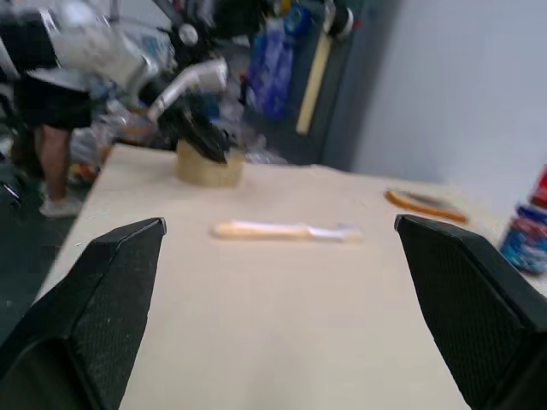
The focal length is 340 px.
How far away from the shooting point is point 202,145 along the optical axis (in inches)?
17.55

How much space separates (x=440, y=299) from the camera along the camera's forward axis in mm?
78

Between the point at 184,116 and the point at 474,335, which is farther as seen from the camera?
the point at 184,116

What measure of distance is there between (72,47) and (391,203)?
548 mm

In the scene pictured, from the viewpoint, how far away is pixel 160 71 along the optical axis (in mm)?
412

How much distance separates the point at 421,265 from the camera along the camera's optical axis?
8.8cm

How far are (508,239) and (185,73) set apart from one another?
0.47 m

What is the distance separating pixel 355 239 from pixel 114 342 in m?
0.37

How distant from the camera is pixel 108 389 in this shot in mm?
63

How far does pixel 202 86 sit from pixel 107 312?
389 millimetres

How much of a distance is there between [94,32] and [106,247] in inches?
15.39

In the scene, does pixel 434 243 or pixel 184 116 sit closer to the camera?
pixel 434 243

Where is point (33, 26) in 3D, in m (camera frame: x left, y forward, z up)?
(0.243, 0.345, 0.183)

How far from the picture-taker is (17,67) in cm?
35.1

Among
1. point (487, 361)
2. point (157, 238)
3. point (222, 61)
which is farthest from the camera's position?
point (222, 61)

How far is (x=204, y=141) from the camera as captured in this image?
17.47 inches

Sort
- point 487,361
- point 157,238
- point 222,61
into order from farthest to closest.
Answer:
1. point 222,61
2. point 157,238
3. point 487,361

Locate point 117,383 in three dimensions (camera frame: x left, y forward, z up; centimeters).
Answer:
(3.0, 6.7, -3.6)

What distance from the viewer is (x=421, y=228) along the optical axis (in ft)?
0.29

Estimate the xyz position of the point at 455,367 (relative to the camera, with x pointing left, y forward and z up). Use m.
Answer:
(-0.040, 0.072, -0.035)

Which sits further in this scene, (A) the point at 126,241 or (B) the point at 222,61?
(B) the point at 222,61

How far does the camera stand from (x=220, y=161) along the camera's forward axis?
0.47m

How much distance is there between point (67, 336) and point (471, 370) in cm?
7.5
